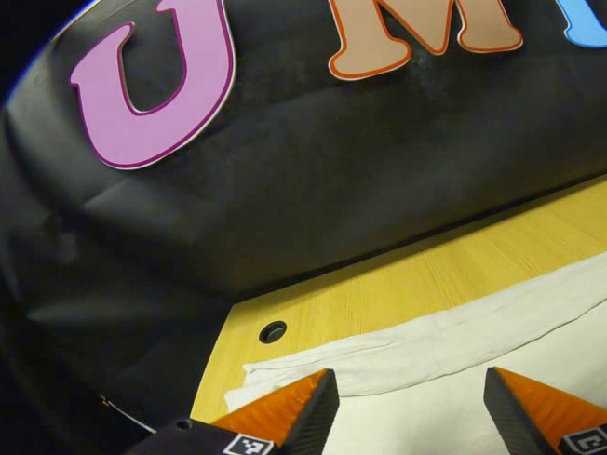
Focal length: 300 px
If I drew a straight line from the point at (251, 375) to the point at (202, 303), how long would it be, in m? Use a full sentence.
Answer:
The Euclidean distance from the point at (251, 375) to the point at (202, 303) measures 0.237 m.
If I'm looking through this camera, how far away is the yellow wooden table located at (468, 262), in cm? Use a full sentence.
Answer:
From where the picture was taken, the yellow wooden table located at (468, 262) is about 39.5 cm away.
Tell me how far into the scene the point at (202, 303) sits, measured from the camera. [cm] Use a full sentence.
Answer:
Looking through the camera, the point at (202, 303) is about 57.5 cm away.
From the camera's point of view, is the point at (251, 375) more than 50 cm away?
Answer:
No.
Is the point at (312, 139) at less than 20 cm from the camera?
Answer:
No.
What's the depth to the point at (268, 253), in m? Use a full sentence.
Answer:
Relative to the camera, the point at (268, 253) sits at a depth of 0.491 m.
